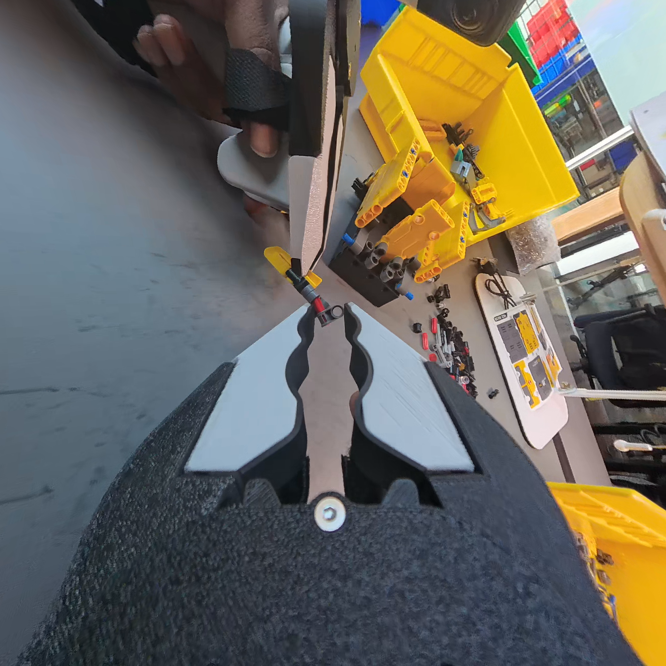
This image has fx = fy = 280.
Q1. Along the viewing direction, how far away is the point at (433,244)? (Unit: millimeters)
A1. about 237 millimeters

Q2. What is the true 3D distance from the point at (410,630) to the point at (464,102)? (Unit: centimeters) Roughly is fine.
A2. about 56 centimeters

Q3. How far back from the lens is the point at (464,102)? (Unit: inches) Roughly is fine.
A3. about 16 inches

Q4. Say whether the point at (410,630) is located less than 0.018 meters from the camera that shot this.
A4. nope

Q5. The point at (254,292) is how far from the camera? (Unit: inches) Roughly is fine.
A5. about 7 inches

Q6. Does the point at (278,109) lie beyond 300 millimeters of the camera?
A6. nope

